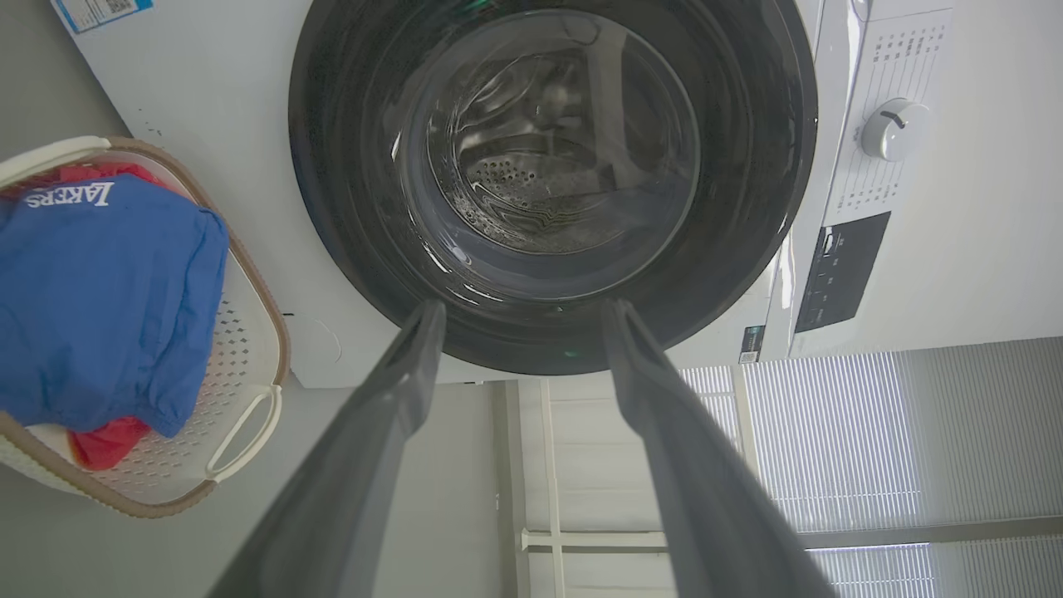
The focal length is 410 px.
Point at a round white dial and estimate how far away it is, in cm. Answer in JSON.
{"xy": [898, 123], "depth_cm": 37.9}
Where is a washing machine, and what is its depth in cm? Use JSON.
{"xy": [529, 159], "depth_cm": 46.0}
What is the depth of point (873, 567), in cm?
149.1
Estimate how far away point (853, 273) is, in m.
0.494
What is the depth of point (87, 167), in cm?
31.7
